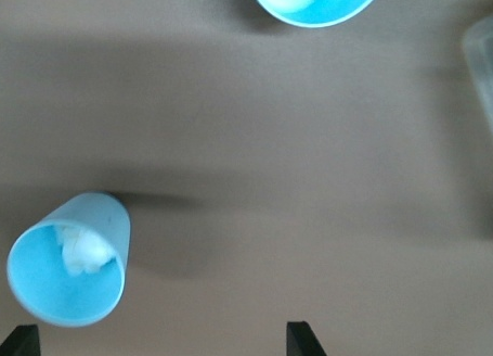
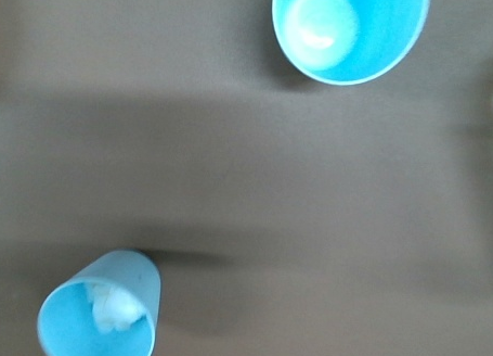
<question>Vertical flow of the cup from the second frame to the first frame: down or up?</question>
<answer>up</answer>
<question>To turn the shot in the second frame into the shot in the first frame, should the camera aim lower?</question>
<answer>yes</answer>
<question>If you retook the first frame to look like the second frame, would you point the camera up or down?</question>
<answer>up</answer>
